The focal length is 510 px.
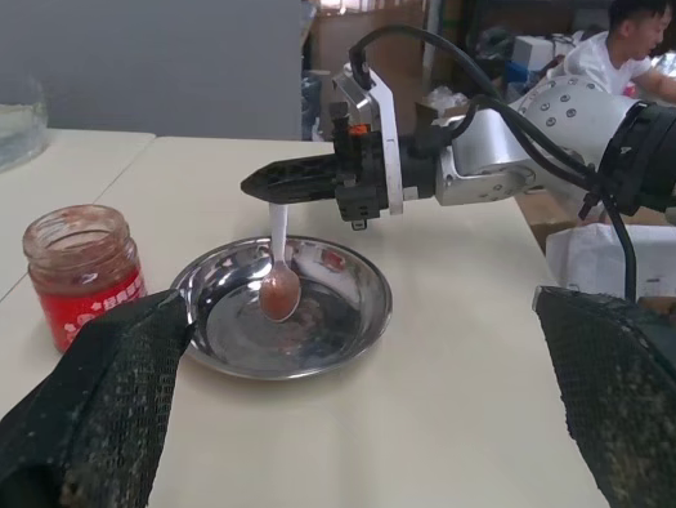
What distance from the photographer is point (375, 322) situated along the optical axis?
30.6 cm

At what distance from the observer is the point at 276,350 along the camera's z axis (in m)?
0.302

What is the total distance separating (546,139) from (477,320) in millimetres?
121

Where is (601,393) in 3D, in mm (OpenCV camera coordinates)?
(41, 22, 80)

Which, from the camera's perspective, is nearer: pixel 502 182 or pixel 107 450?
pixel 107 450

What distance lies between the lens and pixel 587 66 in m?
1.535

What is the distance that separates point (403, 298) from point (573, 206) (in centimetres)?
12.5

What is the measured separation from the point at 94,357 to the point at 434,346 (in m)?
0.273

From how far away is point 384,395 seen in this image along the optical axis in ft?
0.943

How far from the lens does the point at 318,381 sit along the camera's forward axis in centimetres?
29.3

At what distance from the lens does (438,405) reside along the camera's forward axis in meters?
0.283

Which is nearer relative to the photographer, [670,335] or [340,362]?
[670,335]

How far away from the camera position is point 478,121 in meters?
0.325

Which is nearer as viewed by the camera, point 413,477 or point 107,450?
point 107,450

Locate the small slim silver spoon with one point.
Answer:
(278, 271)

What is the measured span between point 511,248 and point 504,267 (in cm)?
3.0

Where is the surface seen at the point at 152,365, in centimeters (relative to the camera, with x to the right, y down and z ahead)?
(-3.0, 1.8, 8.1)

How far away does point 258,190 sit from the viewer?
34.2 cm
